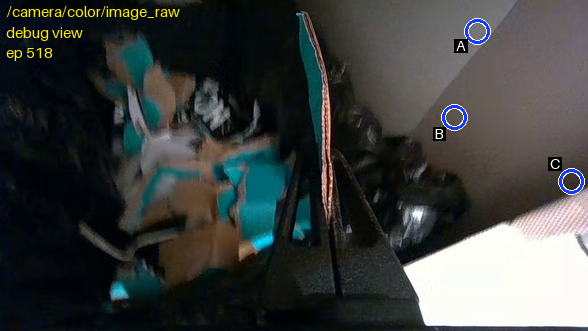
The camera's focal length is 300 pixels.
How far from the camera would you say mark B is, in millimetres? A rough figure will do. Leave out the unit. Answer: 239
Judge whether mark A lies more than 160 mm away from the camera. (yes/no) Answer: yes
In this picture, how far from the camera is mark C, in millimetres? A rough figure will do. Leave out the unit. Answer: 177
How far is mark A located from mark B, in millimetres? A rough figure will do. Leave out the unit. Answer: 63
